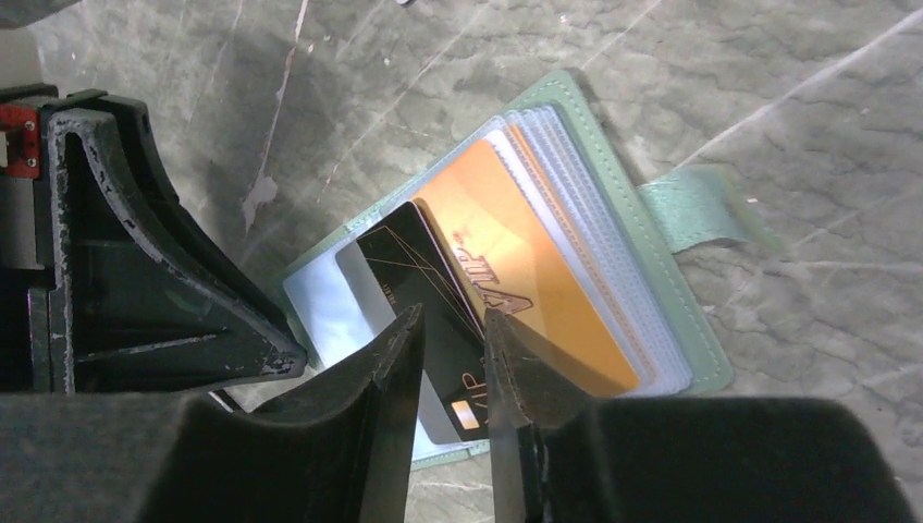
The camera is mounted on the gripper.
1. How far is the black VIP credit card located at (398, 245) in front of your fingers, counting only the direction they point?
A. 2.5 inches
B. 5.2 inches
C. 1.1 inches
C. 1.1 inches
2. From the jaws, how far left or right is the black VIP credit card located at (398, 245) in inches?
0.8 inches left.
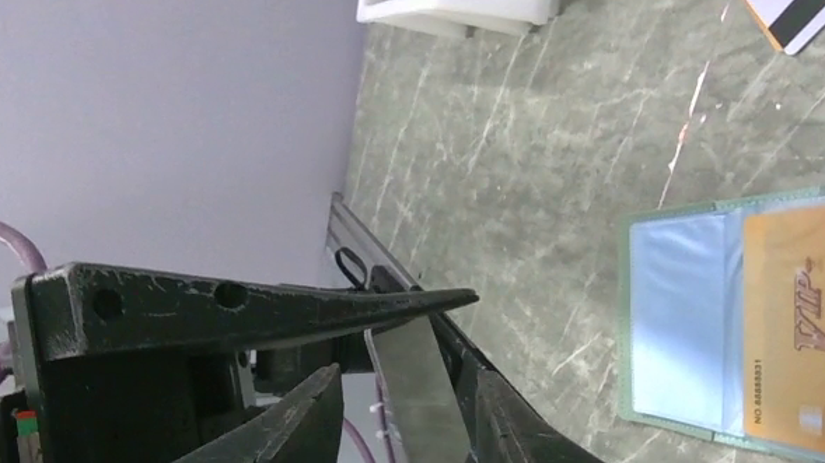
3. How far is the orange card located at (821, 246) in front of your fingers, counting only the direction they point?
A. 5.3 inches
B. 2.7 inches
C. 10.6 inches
B. 2.7 inches
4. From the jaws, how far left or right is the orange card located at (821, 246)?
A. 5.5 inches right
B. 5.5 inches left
A. 5.5 inches right
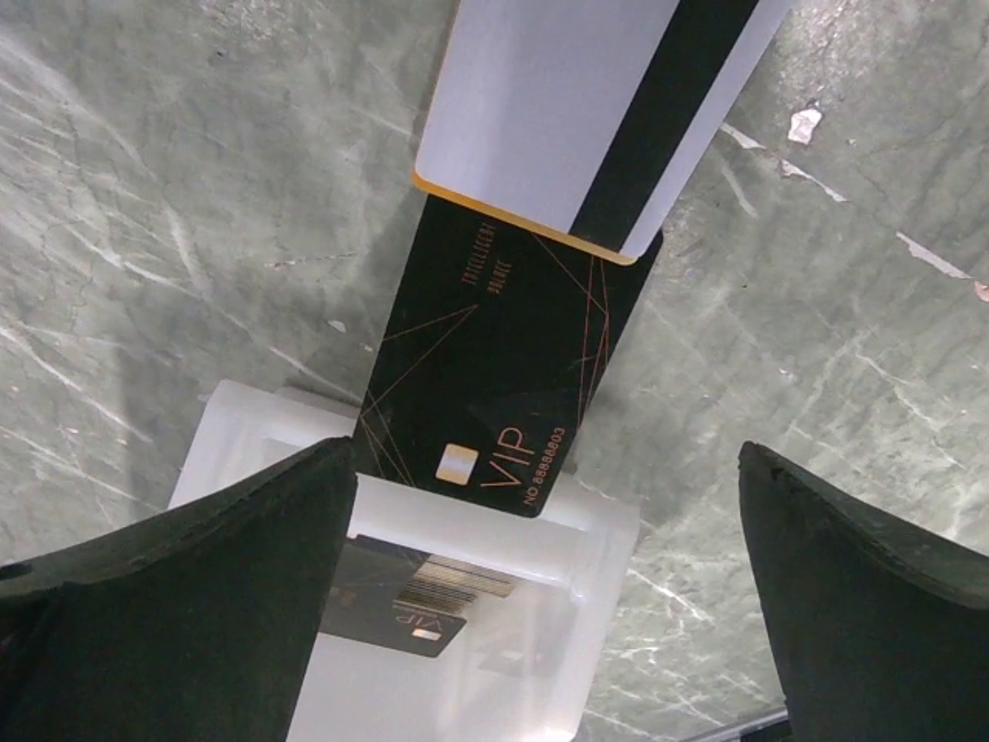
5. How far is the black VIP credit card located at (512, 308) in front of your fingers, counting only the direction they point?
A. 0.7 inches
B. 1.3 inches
B. 1.3 inches
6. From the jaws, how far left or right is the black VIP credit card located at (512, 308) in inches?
0.3 inches left.
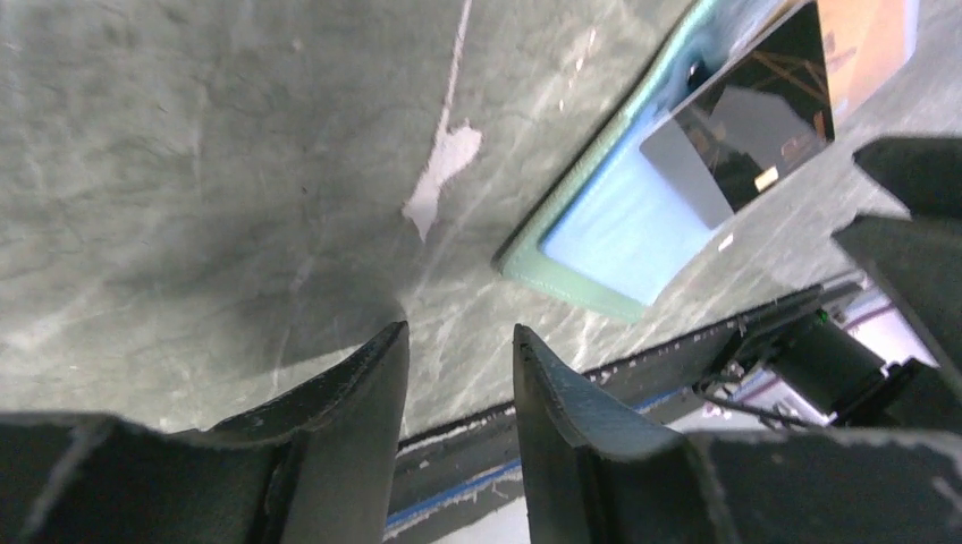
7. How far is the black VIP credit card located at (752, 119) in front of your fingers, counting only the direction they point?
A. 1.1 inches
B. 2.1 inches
B. 2.1 inches
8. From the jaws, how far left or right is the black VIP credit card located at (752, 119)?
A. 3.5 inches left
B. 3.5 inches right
B. 3.5 inches right
